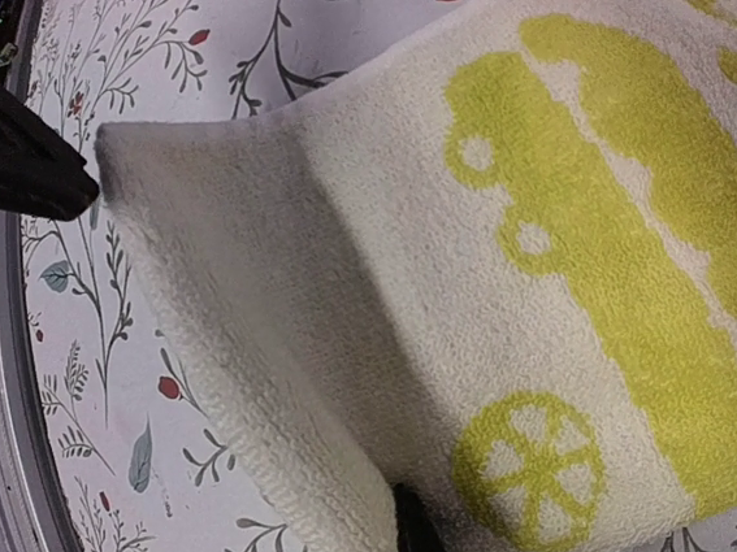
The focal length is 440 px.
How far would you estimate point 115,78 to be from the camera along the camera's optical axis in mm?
174

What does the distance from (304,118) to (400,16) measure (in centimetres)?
4.4

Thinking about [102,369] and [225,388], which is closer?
[225,388]

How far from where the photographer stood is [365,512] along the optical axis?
0.067 m

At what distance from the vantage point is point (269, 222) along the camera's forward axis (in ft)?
0.333

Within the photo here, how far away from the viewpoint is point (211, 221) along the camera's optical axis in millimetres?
91

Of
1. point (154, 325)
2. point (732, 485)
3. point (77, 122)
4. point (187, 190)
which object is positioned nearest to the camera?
point (732, 485)

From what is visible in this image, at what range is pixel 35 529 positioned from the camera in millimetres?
169

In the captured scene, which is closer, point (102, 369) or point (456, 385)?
point (456, 385)

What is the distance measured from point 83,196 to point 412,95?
0.241 feet

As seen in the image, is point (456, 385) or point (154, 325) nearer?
point (456, 385)

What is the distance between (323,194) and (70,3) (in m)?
0.304

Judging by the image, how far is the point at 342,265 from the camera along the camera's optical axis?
0.098 m

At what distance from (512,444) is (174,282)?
0.069m

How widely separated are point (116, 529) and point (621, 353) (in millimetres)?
185

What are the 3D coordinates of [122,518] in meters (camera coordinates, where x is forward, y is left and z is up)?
(0.137, 0.096, -0.094)

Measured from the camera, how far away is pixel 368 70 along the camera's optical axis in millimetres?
105

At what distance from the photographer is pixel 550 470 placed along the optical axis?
0.242 feet

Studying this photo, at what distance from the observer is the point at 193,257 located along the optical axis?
0.251 feet

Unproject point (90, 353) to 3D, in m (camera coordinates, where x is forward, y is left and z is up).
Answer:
(0.152, 0.112, -0.031)

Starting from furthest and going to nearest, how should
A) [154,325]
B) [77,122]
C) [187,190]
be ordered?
[77,122] → [154,325] → [187,190]

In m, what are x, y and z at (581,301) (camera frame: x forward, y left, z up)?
(0.076, -0.040, -0.005)

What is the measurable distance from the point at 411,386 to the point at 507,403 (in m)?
0.020
